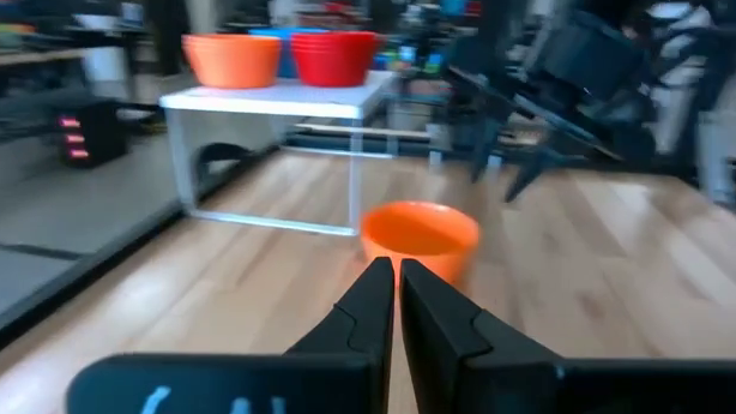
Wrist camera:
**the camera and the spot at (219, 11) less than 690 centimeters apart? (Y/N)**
Y

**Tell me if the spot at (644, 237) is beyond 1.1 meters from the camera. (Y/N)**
N

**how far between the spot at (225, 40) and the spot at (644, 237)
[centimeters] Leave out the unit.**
54.8

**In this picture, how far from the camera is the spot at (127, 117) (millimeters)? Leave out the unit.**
3123

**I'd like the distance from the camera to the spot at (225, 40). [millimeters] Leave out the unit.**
454

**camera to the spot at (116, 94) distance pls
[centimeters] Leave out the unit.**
315.2

